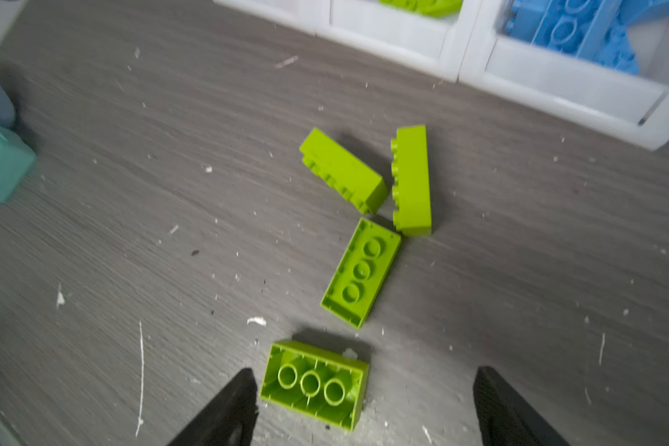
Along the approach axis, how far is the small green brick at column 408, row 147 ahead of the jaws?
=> 12.3 cm
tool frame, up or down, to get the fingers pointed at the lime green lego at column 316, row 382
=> Down
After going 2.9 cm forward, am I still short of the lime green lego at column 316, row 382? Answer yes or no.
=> Yes
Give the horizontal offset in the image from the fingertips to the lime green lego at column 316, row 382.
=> Left by 3.1 cm
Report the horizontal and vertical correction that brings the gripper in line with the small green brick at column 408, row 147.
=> Right by 2.9 cm, then up by 4.4 cm
